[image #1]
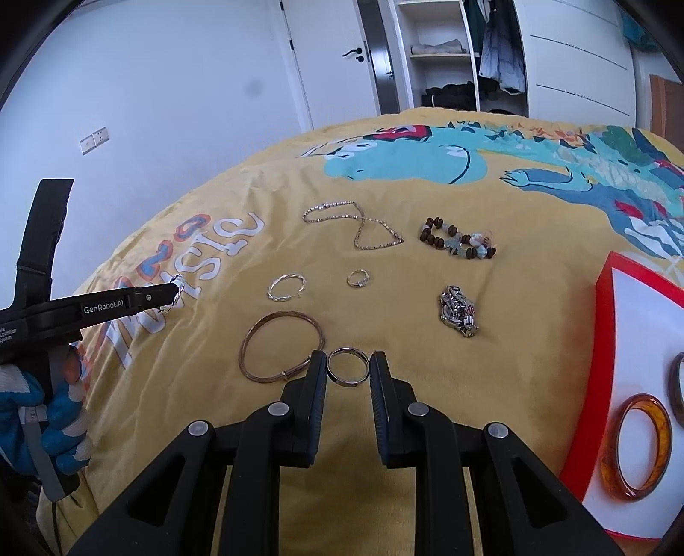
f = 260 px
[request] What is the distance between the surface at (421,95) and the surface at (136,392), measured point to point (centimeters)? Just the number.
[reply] 179.5
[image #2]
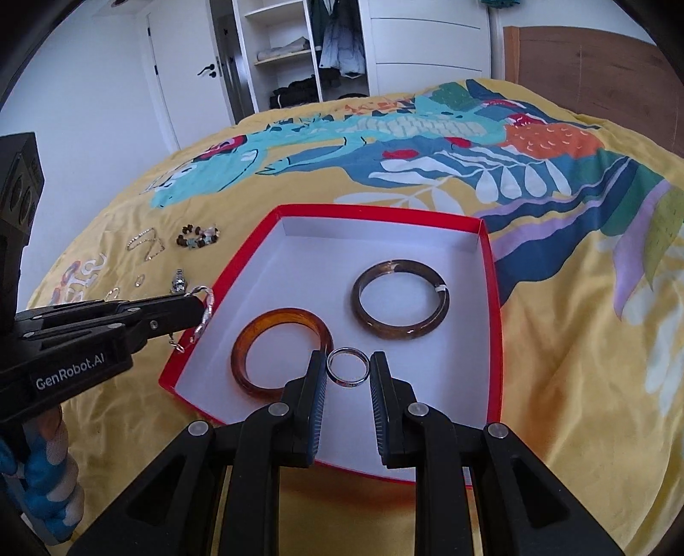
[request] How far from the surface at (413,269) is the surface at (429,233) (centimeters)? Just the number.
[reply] 4.1
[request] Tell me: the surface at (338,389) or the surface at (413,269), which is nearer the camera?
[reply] surface at (338,389)
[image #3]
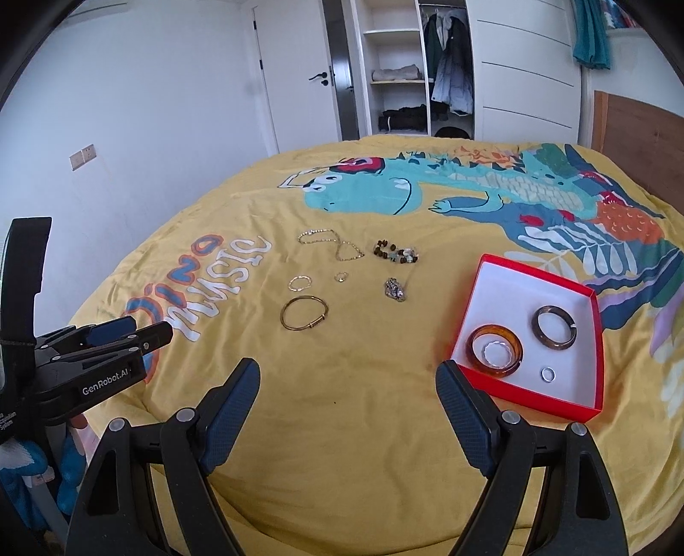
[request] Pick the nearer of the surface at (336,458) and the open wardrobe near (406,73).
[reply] surface at (336,458)
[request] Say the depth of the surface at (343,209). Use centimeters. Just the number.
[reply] 59.6
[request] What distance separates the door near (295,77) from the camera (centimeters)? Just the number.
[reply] 155.6
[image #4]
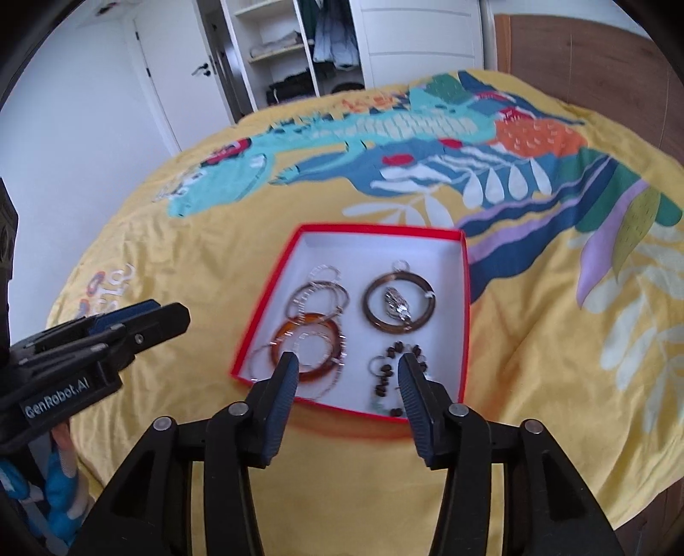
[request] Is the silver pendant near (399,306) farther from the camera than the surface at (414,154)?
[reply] No.
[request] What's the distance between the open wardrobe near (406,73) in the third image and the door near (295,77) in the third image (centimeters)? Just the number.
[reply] 91.6
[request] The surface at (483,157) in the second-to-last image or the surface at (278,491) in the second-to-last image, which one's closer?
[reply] surface at (278,491) in the second-to-last image
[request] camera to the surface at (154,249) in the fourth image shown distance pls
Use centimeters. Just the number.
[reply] 44.6
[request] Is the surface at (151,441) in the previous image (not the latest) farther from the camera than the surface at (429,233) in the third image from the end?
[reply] No.
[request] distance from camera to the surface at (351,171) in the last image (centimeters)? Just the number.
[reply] 45.2
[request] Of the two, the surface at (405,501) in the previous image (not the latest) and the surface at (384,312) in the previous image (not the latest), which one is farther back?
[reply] surface at (384,312) in the previous image (not the latest)
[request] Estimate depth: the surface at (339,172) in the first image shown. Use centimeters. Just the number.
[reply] 44.0
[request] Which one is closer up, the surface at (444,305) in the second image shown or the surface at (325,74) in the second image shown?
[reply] surface at (444,305) in the second image shown
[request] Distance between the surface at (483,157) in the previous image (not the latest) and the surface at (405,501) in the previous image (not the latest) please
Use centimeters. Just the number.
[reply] 107.5
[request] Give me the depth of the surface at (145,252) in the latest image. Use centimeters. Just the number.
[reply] 45.0
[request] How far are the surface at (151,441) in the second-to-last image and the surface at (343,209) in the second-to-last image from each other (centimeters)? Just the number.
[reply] 59.1
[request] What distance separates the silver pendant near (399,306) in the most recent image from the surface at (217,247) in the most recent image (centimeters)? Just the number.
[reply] 31.3
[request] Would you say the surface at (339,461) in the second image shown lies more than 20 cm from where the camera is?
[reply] No.
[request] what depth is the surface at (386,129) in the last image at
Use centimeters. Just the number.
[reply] 56.7
